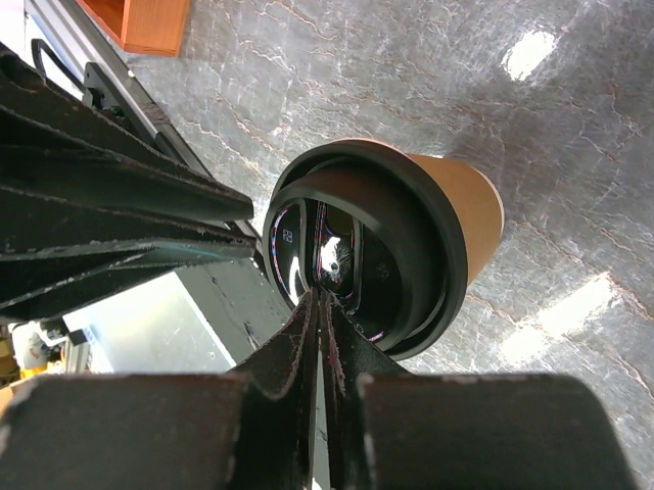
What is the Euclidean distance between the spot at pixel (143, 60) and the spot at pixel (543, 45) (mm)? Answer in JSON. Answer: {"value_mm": 367}
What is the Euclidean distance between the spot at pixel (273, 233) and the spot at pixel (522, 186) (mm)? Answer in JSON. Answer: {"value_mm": 127}
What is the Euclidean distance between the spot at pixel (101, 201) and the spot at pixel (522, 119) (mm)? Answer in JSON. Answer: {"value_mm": 184}
